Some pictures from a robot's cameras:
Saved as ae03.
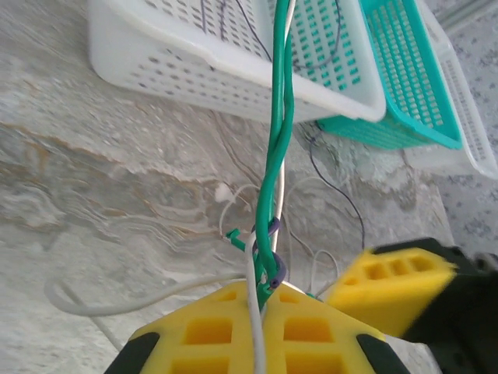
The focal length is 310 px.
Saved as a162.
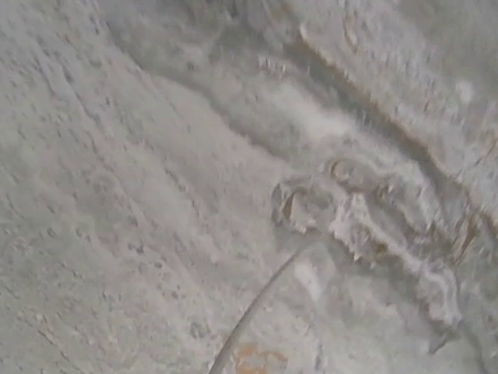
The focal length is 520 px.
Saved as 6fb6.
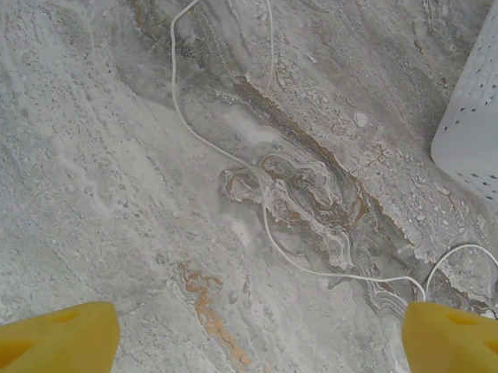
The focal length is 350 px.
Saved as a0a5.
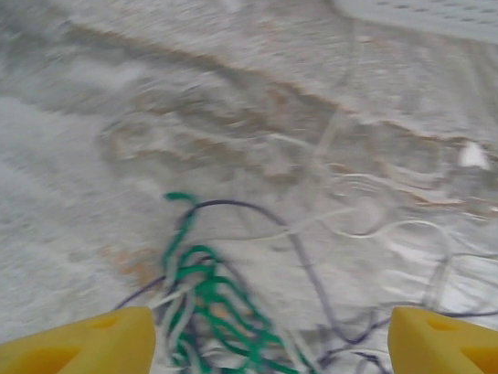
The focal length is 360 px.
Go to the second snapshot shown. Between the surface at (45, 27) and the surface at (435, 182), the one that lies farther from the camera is the surface at (435, 182).
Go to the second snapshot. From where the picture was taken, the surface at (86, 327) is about 16.3 centimetres away.
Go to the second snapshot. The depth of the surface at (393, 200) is 22.2 centimetres.
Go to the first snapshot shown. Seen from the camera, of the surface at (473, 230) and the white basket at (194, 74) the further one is the surface at (473, 230).
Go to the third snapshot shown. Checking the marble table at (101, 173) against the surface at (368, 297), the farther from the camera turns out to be the surface at (368, 297).
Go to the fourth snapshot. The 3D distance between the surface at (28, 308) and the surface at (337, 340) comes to 15.7 centimetres.
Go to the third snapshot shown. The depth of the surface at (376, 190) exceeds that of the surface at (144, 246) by 4.5 centimetres.
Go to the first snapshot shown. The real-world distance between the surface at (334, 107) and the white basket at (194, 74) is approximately 9.9 centimetres.
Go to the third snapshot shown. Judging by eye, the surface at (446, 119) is 24.1 centimetres from the camera.
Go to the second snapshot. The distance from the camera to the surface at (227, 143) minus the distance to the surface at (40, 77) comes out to 2.6 centimetres.
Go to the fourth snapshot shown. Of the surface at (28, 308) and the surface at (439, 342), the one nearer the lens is the surface at (439, 342).
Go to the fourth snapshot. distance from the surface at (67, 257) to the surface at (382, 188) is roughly 17.5 centimetres
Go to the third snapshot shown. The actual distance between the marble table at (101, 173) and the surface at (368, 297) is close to 18.2 centimetres.
